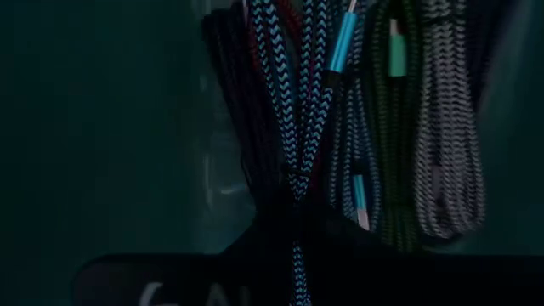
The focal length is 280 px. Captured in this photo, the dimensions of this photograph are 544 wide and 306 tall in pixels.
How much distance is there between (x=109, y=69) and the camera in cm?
11.4

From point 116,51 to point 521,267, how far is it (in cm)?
13.6

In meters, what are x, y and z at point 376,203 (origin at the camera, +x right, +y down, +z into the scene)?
(0.048, 0.023, 0.129)

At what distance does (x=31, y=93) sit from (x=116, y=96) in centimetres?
3.4

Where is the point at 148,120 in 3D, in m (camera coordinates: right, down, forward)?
(-0.057, -0.016, 0.124)

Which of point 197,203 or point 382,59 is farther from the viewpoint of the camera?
point 197,203

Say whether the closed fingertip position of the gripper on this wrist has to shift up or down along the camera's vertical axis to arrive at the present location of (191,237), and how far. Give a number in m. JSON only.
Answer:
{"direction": "down", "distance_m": 0.025}

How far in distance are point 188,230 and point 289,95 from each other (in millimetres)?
91

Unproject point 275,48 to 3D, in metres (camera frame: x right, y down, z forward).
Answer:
(0.001, -0.039, 0.101)

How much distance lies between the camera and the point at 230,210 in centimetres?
14.5

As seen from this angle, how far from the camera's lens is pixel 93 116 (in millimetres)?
120

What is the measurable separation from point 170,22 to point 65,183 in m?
0.086

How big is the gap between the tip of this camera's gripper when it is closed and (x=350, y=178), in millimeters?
30

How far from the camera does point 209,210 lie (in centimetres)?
14.4

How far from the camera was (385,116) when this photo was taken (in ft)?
0.397

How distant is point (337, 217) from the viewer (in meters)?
0.079

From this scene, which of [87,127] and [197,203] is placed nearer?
[87,127]

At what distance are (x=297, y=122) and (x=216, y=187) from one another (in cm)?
5.9

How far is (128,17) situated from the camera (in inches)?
4.36

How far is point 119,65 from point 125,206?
67mm

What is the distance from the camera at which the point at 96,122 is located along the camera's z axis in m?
0.121

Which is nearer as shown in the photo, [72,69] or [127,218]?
[72,69]

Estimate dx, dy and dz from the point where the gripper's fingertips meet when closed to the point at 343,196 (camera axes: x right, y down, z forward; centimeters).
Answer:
(2.2, 0.0, 1.6)

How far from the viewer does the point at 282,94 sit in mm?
104

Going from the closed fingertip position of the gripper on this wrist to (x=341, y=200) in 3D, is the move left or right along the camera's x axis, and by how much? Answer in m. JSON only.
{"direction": "right", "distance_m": 0.021}
